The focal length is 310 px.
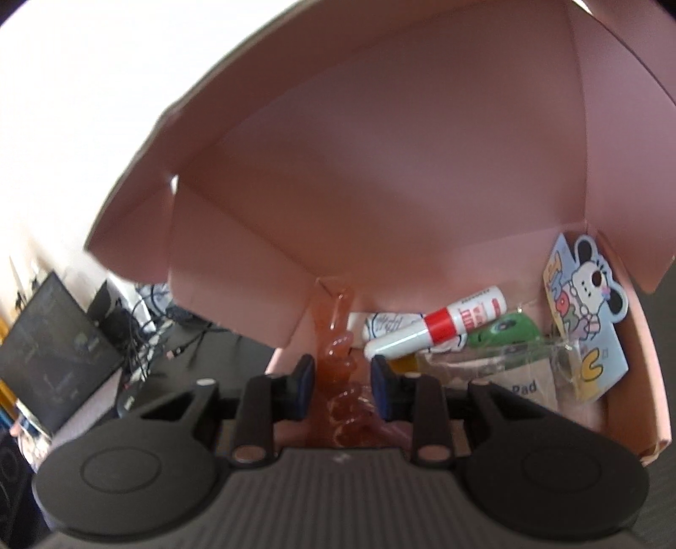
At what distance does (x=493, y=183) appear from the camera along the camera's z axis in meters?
0.112

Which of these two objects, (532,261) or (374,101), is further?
(532,261)

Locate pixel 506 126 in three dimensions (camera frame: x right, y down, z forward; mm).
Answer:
(57, -56, 87)

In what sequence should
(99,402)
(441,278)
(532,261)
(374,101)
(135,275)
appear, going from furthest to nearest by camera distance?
(99,402), (441,278), (532,261), (135,275), (374,101)

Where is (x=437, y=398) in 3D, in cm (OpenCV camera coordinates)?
(2.8, 3.2, 8.4)

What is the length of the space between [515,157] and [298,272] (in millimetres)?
129

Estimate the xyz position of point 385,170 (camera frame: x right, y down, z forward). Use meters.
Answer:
(0.017, -0.046, 0.115)

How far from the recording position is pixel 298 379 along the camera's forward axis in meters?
0.107

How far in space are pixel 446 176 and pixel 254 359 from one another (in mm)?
237

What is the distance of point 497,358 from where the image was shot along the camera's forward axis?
0.121 meters

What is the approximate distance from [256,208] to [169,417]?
9.9 cm

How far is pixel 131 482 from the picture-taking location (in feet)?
0.126

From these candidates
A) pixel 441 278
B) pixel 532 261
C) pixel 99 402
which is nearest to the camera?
pixel 532 261

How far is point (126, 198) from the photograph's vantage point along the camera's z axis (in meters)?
0.076

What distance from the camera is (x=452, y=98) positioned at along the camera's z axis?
8.2 cm

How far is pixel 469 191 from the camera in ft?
0.390

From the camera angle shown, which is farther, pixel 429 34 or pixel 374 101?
pixel 374 101

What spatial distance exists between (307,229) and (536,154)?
0.110 meters

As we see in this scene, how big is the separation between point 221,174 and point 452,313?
132 mm

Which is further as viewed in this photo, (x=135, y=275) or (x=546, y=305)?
(x=546, y=305)

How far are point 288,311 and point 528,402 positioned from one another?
13.0 centimetres

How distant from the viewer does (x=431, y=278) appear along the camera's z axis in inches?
6.77

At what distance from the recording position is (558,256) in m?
0.125
